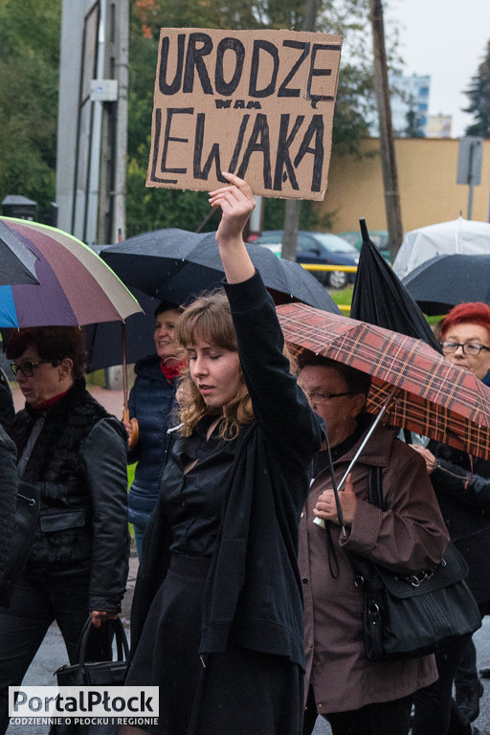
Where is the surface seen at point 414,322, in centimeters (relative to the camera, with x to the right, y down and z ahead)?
(60, -16, 704)

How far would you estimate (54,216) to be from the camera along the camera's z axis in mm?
30706

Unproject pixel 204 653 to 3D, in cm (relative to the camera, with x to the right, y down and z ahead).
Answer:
(-10, 70, 485)

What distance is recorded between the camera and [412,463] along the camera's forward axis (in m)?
6.54

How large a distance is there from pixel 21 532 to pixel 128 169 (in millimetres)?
49854

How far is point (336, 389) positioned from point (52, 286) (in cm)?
142

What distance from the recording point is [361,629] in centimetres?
621

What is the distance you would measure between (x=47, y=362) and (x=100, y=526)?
2.42 feet

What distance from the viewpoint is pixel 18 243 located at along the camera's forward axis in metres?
6.46

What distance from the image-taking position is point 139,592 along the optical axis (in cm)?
543

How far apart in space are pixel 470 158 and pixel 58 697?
18873 millimetres

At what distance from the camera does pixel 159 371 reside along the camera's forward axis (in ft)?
31.9

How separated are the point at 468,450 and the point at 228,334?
1.66m

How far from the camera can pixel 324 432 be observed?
17.2 ft

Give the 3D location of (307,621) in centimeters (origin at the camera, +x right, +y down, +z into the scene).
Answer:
(20, 80, 624)

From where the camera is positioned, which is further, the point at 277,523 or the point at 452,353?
the point at 452,353

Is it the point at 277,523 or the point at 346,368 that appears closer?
the point at 277,523

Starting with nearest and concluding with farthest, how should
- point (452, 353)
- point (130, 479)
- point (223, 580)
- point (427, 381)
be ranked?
point (223, 580) < point (427, 381) < point (452, 353) < point (130, 479)

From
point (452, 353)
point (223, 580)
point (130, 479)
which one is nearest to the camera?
point (223, 580)

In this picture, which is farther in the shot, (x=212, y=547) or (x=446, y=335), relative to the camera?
(x=446, y=335)

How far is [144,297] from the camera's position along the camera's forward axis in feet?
34.3

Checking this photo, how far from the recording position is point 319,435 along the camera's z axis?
498cm

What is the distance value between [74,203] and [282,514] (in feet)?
76.1
